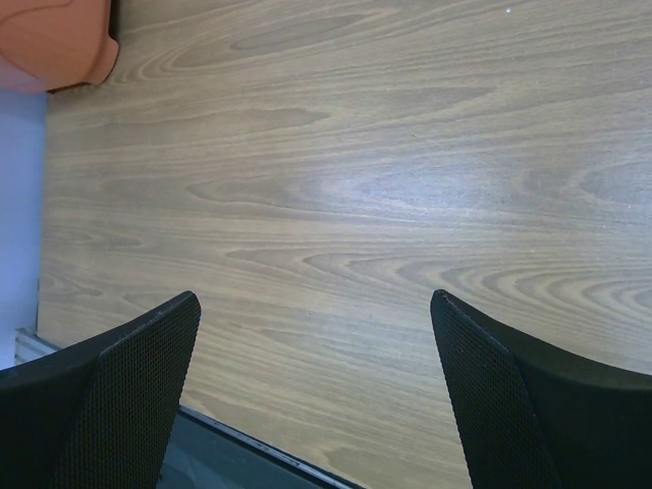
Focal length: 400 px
Quick check: how far is the point at (363,289) from the point at (358,87)? I need it in cm. Just the number.
Answer:
17.0
Is the point at (130,218) in front of the point at (63,227), as seen from the camera?
Answer:
Yes.
Determine whether the point at (587,199) or the point at (40,363) is closer to the camera.
Answer:
point at (40,363)
How much further from the camera does the point at (358,87) appear to be than the point at (585,451)? I need it in cm. Just the number.
Answer:
27.3
Could you estimate how far the point at (363,289) is from the camera? I need it in cm. Just the number.
Answer:
33.4
How long would a straight line from the point at (585,451) to the point at (63,227) be? I need it in cm. Just the number.
Answer:
69.6
dist the point at (40,363) to the point at (587,199)? I need it in cm. Just the number.
Answer:
28.5
